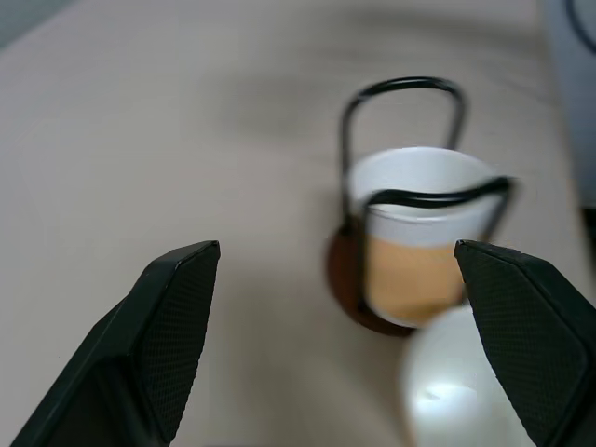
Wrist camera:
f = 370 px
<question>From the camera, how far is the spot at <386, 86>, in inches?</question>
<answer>8.2 in</answer>
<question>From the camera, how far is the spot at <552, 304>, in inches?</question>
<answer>2.6 in</answer>
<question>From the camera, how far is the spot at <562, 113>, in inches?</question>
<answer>13.5 in</answer>
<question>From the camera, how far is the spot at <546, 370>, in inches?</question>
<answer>2.6 in</answer>
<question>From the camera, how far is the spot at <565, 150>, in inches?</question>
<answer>12.4 in</answer>
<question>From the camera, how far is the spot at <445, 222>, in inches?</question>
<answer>6.4 in</answer>
